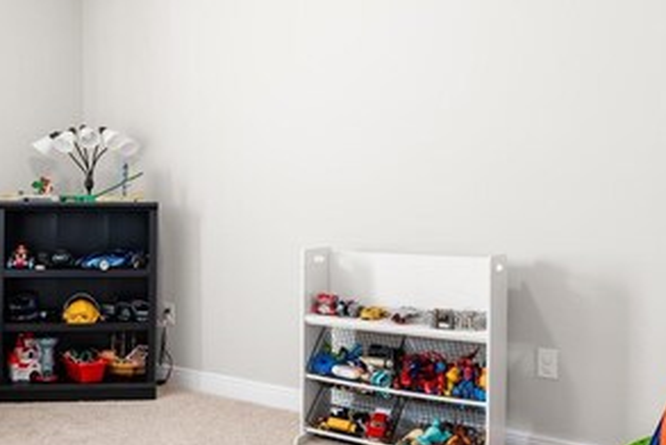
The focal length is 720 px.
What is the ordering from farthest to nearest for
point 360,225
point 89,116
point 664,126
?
point 89,116 → point 360,225 → point 664,126

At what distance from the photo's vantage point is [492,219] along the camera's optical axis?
3030 mm

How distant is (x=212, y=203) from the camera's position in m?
3.71

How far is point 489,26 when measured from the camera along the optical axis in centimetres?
302

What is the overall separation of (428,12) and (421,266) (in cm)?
107

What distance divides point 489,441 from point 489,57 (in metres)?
1.49

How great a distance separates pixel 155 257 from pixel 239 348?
2.09 feet

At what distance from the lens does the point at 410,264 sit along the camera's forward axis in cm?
311

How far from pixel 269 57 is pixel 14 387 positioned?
2.07 metres

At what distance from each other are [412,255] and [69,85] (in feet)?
7.51

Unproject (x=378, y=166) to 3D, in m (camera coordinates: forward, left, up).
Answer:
(3.27, -0.18, 0.25)

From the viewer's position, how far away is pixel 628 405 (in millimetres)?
2797

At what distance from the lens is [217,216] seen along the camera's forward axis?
146 inches

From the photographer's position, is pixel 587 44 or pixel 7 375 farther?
pixel 7 375

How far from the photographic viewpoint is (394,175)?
323 centimetres

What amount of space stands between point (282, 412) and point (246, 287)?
64 centimetres

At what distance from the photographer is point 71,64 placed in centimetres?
402

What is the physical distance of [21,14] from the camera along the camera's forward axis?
371cm

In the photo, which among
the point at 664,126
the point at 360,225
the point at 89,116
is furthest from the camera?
the point at 89,116

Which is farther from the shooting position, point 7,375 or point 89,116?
point 89,116

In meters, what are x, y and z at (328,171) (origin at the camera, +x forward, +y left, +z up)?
(3.39, 0.04, 0.24)

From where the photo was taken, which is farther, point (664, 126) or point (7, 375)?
point (7, 375)

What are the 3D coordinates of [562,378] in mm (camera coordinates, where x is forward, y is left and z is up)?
(2899, -849, -594)
